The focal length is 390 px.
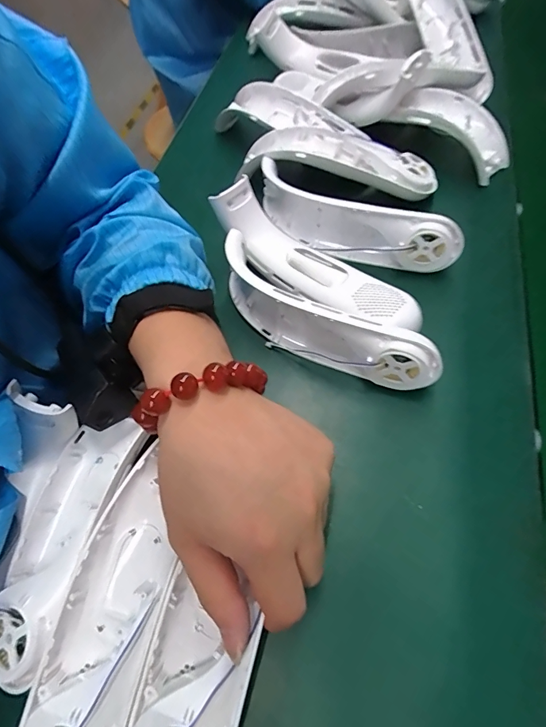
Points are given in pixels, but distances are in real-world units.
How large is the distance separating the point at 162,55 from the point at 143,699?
3.140 ft

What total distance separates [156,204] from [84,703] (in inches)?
11.92

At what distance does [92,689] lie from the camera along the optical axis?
7.75 inches

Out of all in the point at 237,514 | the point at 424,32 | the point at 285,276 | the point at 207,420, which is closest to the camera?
the point at 237,514

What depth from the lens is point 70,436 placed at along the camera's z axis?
24.9 cm

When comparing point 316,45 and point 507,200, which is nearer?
point 507,200

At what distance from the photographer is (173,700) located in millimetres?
190

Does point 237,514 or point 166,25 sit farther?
point 166,25

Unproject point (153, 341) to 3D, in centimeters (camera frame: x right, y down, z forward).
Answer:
(-6.7, -1.2, 22.0)

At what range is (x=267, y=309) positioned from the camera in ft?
1.074

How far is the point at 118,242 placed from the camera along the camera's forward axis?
0.268 m

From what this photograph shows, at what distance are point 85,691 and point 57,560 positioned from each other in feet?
0.242

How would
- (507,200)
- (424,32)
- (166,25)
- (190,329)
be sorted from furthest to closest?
1. (166,25)
2. (424,32)
3. (507,200)
4. (190,329)

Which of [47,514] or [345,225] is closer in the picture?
[47,514]

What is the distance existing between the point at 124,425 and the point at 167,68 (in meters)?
0.809

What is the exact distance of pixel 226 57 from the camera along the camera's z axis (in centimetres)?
62.2

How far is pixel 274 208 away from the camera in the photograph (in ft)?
1.305

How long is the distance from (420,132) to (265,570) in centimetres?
44.2

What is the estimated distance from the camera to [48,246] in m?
0.274

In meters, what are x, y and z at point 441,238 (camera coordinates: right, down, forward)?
(0.137, -0.102, 0.319)

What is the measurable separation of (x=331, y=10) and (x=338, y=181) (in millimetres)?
342

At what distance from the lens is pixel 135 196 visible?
287 millimetres

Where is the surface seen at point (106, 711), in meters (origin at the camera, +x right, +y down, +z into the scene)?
(-0.081, 0.169, 0.191)
